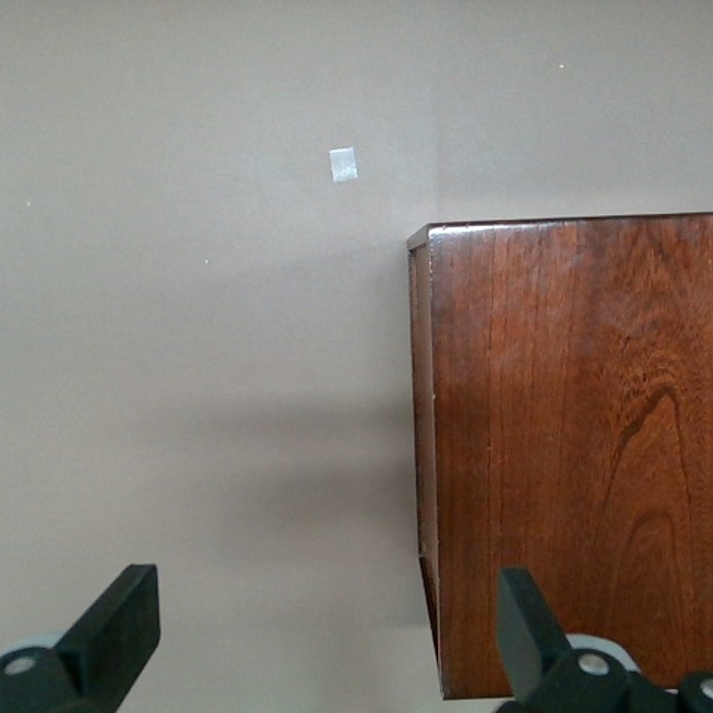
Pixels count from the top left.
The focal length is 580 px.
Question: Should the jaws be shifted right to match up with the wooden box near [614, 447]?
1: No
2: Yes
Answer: 2

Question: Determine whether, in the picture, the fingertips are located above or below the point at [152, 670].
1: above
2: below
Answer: 1

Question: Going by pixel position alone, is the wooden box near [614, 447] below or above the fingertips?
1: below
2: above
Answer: 2

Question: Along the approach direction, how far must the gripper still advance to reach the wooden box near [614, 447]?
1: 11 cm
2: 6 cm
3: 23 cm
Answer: 3

